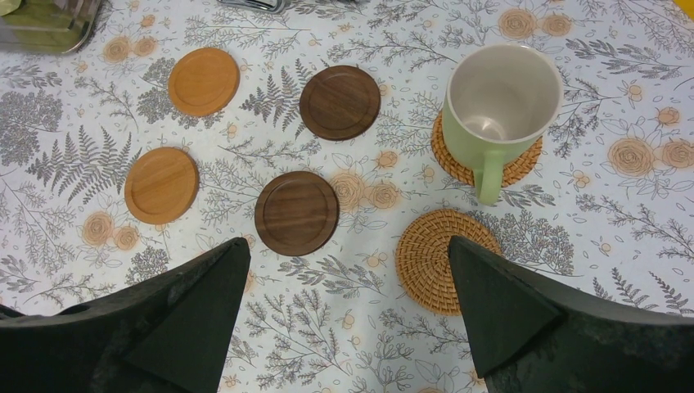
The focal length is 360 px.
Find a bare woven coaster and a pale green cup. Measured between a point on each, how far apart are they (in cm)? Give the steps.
Bare woven coaster: pixel (422, 266), depth ~ 33.6 cm
Pale green cup: pixel (504, 92), depth ~ 30.5 cm
Gap across the image ~ 16.9 cm
Depth gap = 33.6 - 30.5 = 3.1 cm
Total distance = sqrt(gap across the image**2 + depth gap**2) = sqrt(16.9**2 + 3.1**2) = 17.2 cm
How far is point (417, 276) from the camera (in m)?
0.335
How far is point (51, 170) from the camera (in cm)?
43.3
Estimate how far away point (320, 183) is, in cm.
37.0
